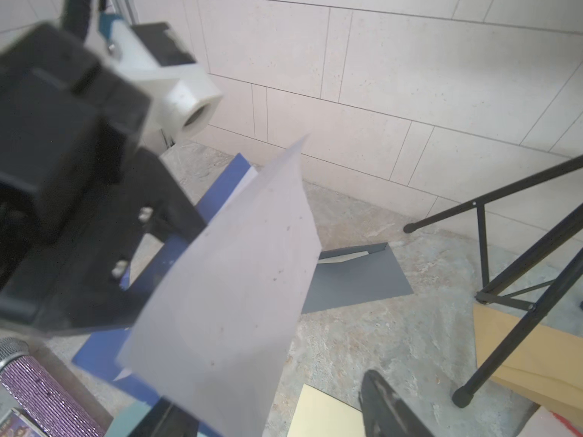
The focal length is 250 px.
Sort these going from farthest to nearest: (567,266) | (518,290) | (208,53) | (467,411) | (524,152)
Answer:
(208,53)
(518,290)
(524,152)
(467,411)
(567,266)

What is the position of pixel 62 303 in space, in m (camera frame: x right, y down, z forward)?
(-0.074, 0.025, 0.076)

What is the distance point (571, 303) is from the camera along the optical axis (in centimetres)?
46.8

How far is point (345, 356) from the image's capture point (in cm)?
39.4

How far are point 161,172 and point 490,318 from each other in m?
0.54

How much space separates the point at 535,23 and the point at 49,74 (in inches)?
19.64

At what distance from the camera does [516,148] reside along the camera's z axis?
0.43 meters

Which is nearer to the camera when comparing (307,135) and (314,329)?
(314,329)

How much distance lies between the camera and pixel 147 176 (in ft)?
0.34

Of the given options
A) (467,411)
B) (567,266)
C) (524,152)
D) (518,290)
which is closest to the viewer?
(567,266)

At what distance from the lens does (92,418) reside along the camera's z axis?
0.31m

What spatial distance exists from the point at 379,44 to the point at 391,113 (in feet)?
0.35

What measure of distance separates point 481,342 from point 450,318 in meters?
0.05

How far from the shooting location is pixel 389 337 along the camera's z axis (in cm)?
41.5

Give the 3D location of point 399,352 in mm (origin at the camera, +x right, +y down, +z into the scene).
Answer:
(169, 199, 400)

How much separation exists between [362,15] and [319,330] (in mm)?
467

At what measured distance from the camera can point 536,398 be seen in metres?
0.36

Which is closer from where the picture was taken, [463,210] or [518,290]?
[463,210]

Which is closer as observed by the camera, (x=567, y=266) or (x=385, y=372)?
(x=567, y=266)

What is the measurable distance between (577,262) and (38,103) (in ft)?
1.41

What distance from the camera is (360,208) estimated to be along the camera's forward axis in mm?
603

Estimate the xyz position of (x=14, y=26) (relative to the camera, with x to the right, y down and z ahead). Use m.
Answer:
(-0.485, -0.313, 0.441)

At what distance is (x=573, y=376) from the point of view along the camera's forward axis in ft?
1.26
